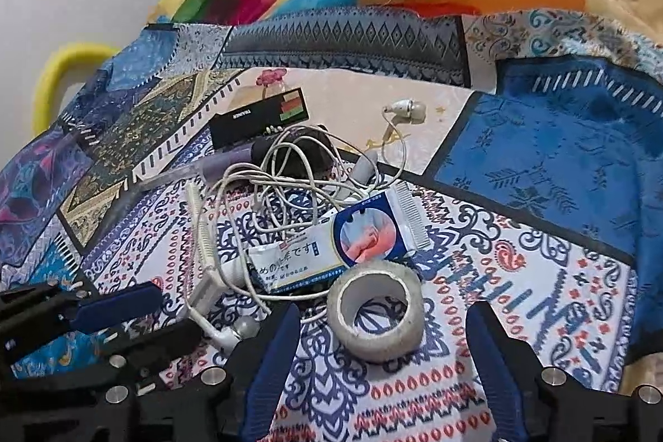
Looking at the worn tape roll, how wide is it in cm? A rough figure will do. Reply in plain English.
Answer: A gripper closing on the worn tape roll needs an opening of about 4cm.
Along the viewing direction, how far away is the worn tape roll in cm? A rough figure will do. Reply in plain English.
Answer: The camera sees the worn tape roll at a depth of 14cm.
